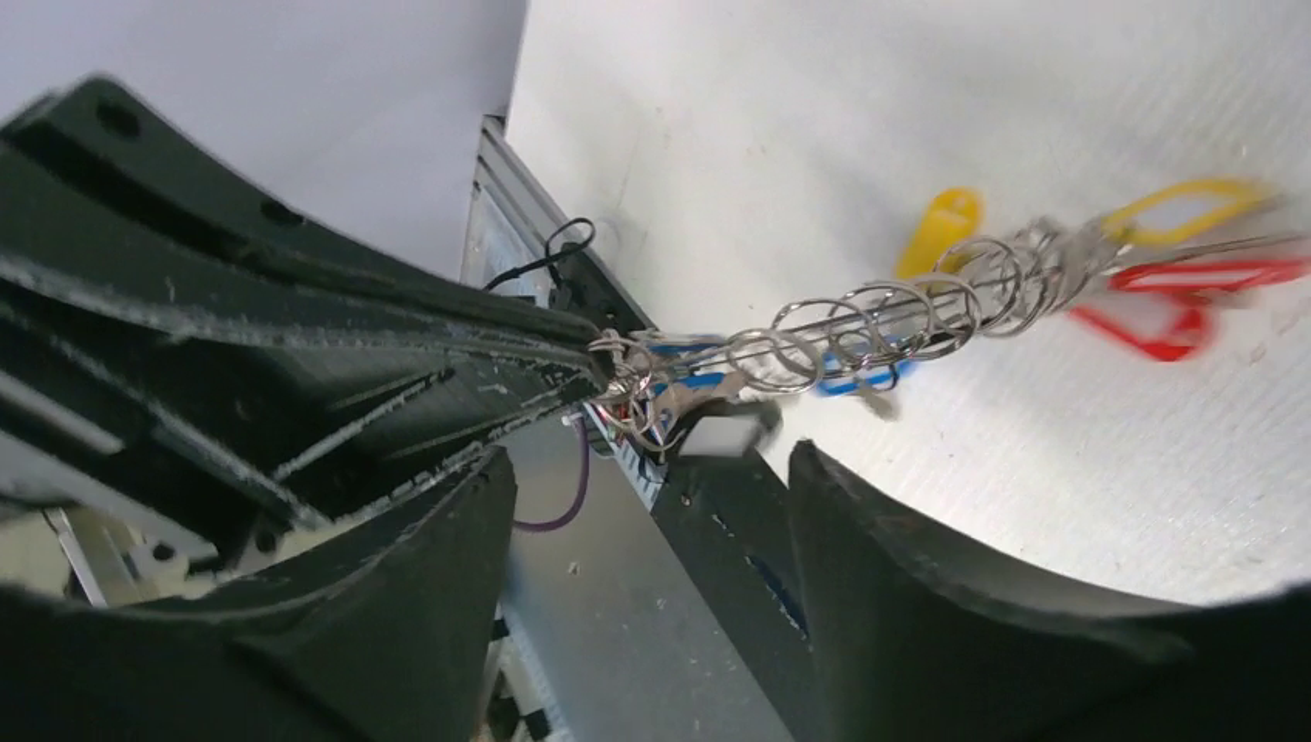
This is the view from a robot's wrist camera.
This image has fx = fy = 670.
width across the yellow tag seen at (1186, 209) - 1.8 cm
